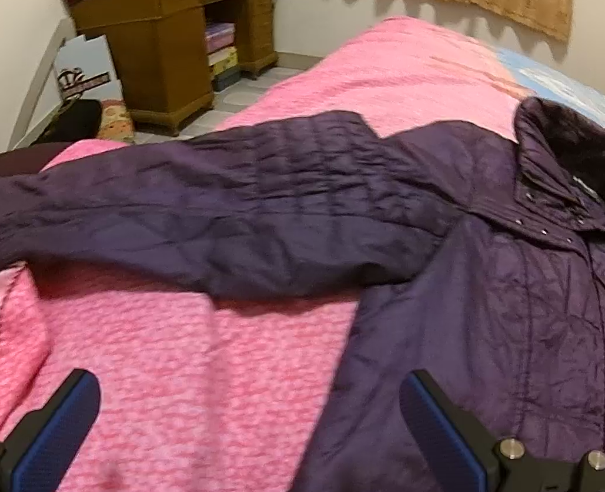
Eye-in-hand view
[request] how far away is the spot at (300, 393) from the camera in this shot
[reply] 16.9 cm
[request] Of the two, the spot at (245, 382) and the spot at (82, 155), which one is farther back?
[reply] the spot at (82, 155)
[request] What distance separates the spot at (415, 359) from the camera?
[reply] 17.2 cm
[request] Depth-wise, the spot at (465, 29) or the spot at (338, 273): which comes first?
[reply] the spot at (338, 273)
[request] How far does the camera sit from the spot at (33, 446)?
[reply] 5.6 cm
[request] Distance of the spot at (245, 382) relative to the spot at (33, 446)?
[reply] 12.2 cm
